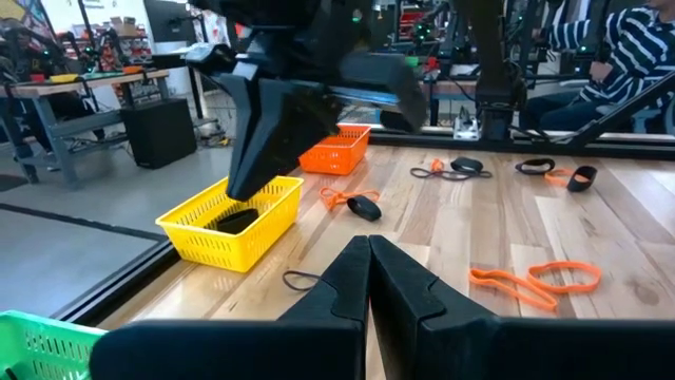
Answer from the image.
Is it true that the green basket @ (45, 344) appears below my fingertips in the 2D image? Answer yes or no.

yes

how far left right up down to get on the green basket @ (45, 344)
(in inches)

left 8.7in, down 5.1in

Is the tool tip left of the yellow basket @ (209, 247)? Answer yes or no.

no

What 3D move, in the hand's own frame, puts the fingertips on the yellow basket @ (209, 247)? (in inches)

left 5.8in, down 4.8in, forward 8.7in

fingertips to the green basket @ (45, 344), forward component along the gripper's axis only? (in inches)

3.7in

